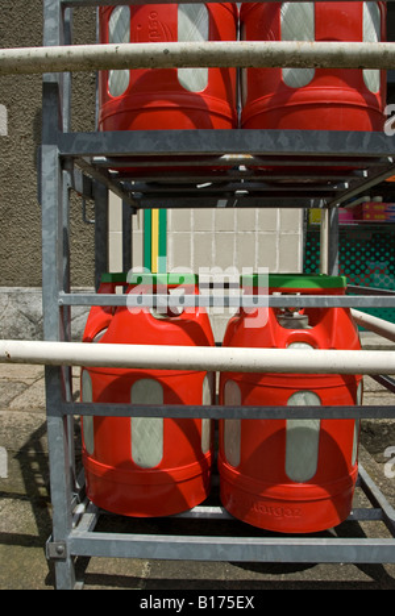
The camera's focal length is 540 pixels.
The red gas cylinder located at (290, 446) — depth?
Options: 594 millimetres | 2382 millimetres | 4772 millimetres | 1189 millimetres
1189 millimetres
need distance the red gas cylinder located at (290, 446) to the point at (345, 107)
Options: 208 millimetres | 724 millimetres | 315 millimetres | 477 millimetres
724 millimetres
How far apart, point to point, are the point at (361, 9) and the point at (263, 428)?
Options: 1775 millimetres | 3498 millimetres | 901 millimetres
901 millimetres
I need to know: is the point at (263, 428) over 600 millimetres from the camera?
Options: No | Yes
Yes
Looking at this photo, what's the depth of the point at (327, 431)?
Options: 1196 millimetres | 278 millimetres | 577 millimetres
1196 millimetres
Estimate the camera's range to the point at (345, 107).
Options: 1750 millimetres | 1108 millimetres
1108 millimetres
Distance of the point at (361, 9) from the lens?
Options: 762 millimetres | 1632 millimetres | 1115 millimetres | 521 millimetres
1115 millimetres
